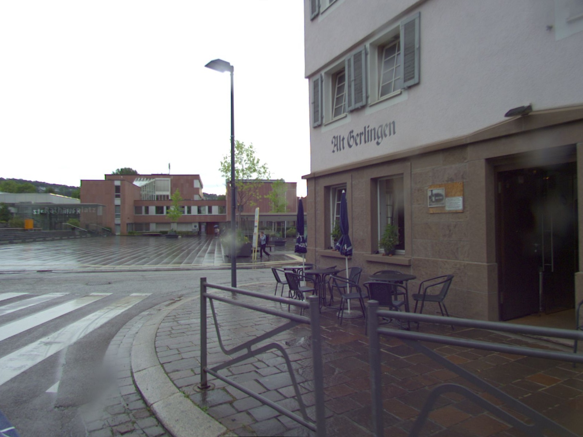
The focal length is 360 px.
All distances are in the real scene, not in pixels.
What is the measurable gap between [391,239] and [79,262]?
18.5m

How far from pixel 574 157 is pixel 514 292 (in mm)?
1937

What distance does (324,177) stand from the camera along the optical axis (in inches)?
338

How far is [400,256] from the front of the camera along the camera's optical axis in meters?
6.84

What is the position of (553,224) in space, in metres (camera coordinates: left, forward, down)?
(-4.14, 6.09, 0.09)

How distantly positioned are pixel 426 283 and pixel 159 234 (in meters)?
69.2

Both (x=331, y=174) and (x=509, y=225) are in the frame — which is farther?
(x=331, y=174)

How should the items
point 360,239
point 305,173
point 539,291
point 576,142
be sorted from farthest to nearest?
point 305,173 → point 360,239 → point 539,291 → point 576,142

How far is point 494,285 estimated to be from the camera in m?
5.22

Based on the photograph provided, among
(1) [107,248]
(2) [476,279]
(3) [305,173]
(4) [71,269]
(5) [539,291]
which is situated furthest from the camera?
(1) [107,248]

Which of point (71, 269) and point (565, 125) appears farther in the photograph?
point (71, 269)

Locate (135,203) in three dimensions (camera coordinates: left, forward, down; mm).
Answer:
(30964, 70154, -2900)

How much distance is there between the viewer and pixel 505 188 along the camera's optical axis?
17.8 ft

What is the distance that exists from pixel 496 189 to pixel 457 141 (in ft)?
2.91

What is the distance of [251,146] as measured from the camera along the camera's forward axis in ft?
76.8

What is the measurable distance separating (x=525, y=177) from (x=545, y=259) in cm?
129

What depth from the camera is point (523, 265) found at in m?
5.53

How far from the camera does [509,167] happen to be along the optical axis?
5.24m

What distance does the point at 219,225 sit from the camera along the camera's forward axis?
7436cm

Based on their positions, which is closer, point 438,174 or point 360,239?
point 438,174

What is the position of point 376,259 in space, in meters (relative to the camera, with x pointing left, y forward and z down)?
(-1.60, 7.04, 0.75)

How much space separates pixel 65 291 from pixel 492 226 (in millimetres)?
10376

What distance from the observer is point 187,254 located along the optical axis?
70.3m
